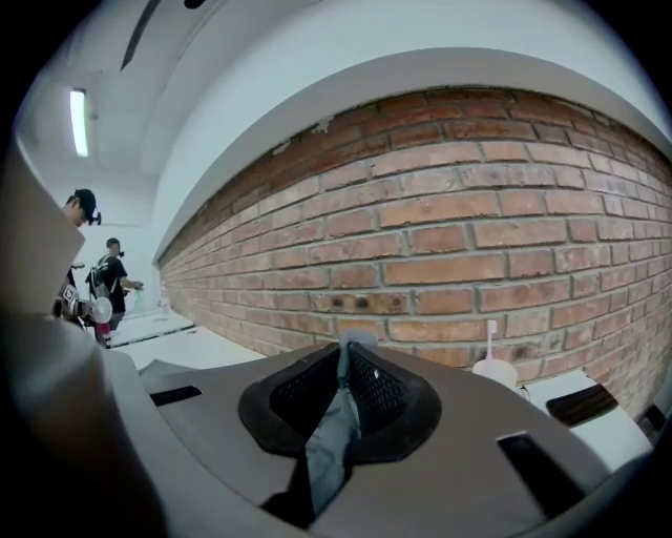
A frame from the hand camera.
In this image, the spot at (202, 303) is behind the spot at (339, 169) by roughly 38.8 cm.
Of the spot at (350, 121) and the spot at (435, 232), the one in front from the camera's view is the spot at (435, 232).
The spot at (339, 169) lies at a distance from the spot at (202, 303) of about 100.2 cm.
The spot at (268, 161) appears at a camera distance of 44.2 cm.
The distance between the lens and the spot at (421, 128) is 25.7 cm.
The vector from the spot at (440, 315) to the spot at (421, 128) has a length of 39.5 cm.
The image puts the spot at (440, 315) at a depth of 27.0 cm.
